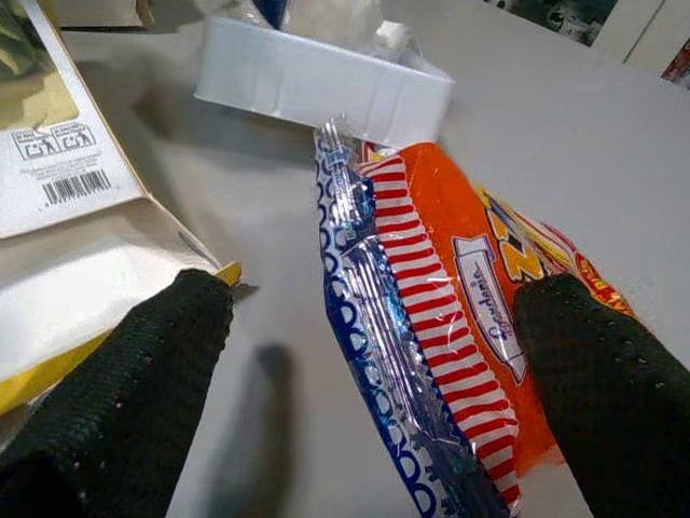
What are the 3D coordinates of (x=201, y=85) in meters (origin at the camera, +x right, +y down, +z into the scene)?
(-0.056, -0.065, 0.169)

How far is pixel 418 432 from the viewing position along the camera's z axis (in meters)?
0.089

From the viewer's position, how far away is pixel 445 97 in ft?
0.608

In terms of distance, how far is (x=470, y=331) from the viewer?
0.092 m

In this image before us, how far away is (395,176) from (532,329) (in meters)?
0.049

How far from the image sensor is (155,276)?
5.13 inches

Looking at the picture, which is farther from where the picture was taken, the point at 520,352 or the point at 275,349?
the point at 275,349

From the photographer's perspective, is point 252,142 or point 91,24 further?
point 91,24

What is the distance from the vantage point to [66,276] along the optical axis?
0.120 metres

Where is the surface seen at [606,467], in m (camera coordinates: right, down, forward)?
(0.041, 0.034, 0.068)

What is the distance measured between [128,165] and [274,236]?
52mm

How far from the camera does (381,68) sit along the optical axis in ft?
0.568

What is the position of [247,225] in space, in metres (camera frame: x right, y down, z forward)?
(-0.036, -0.010, 0.159)

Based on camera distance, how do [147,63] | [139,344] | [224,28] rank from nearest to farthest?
1. [139,344]
2. [224,28]
3. [147,63]

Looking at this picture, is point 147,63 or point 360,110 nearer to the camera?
point 360,110

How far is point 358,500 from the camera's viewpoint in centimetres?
10.0

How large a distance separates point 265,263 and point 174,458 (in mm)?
82

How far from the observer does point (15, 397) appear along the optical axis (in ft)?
0.332

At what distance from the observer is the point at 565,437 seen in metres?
0.078

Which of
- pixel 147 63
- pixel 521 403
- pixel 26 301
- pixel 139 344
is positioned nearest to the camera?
pixel 139 344

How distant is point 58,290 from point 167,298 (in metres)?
0.058

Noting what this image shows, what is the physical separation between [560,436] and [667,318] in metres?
0.127

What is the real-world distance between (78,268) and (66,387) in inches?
2.89
